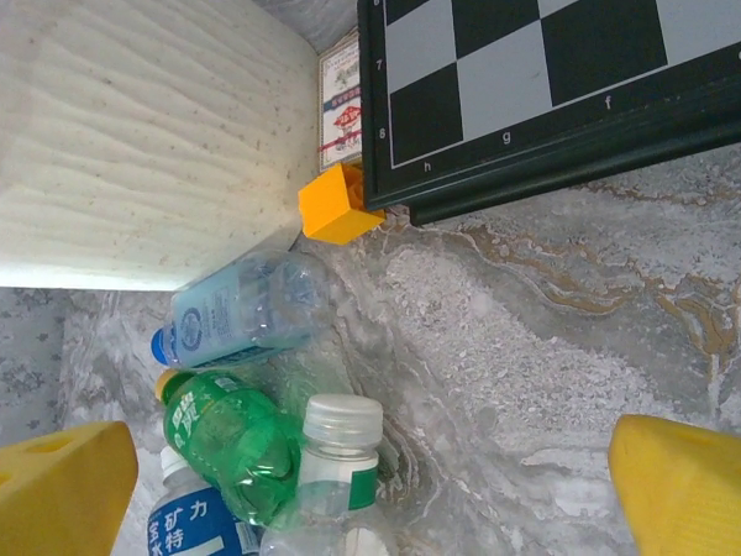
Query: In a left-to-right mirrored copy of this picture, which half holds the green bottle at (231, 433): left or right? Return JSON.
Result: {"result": "right"}
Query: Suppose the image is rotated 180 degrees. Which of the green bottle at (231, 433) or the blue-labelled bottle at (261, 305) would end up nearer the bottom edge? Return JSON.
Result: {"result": "the blue-labelled bottle"}
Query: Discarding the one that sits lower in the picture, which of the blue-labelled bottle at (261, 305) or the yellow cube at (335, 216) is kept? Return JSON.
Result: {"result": "the yellow cube"}
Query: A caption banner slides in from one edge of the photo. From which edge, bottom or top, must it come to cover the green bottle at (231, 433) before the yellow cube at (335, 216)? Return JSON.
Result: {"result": "bottom"}
